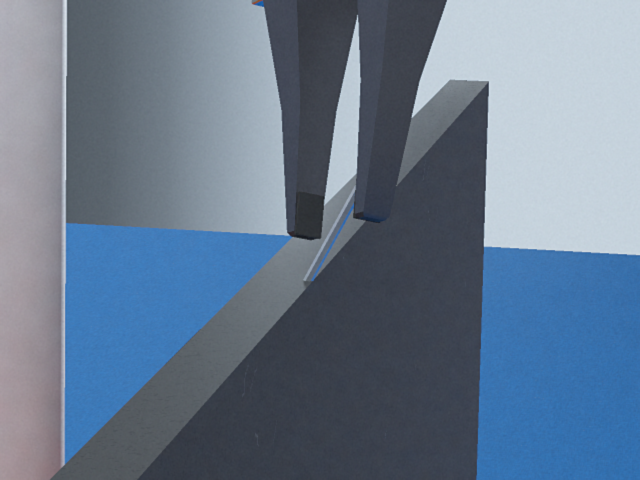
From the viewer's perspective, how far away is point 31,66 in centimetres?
105.8

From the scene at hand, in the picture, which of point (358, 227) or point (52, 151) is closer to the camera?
point (358, 227)

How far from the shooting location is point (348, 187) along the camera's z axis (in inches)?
37.32

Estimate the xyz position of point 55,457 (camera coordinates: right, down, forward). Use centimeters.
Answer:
(-12.0, 9.9, 110.8)

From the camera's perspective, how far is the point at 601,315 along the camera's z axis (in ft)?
16.301

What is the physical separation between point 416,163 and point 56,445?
228mm

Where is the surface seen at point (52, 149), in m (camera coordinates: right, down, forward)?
(-0.118, -0.040, 1.073)

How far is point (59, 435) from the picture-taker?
111.0cm

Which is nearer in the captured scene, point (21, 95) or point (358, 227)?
point (358, 227)

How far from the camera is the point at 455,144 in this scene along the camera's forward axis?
1.125 m

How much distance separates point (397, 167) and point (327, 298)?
7.5 cm

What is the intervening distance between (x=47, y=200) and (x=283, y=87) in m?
0.291

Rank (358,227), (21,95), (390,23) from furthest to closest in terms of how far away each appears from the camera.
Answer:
(21,95) → (358,227) → (390,23)

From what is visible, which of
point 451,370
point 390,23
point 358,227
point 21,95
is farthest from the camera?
point 451,370

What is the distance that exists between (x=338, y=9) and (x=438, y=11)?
0.061 meters

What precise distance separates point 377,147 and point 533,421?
347.5 cm

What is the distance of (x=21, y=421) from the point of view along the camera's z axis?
1.094 meters

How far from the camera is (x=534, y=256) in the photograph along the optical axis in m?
5.519

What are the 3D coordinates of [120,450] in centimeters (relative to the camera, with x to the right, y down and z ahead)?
(-4.9, 5.2, 59.8)

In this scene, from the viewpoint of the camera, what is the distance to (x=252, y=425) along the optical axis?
0.704 m

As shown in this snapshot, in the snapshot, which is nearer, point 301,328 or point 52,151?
point 301,328

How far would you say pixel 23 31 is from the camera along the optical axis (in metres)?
1.054

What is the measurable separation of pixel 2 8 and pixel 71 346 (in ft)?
11.886
